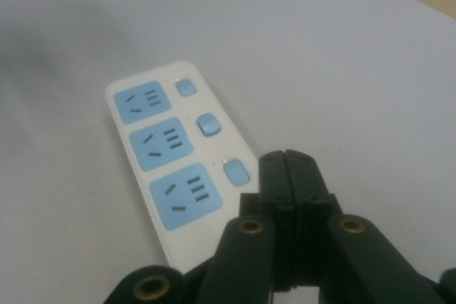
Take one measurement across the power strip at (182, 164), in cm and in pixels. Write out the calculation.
Real size ~ 6.9 cm
Edge pixels: (138, 181), (243, 141)
Size in pixels = sqrt((243 - 138)**2 + (181 - 141)**2) = 112 px
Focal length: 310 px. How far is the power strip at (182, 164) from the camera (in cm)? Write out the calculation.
Distance from the camera = focal length * real size / size in pixels = 310 * 6.9 / 112 = 19.1 cm
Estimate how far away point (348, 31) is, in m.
0.323
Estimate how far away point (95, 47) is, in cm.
29.9
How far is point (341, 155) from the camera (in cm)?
23.4
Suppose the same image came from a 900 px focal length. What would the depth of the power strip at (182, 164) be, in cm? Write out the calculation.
Distance from the camera = focal length * real size / size in pixels = 900 * 6.9 / 112 = 55.4 cm
